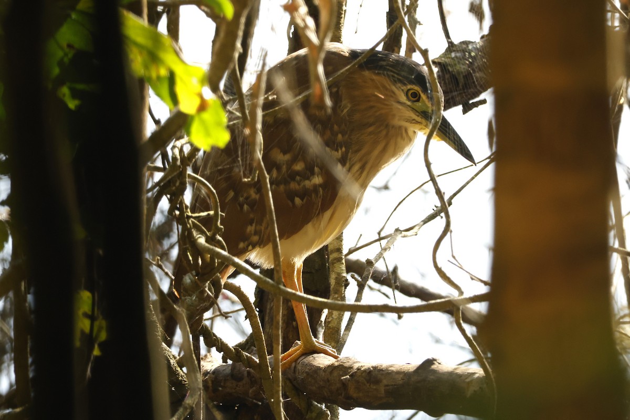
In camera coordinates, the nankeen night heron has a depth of 41 inches.
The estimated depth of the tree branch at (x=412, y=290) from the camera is 45 inches.
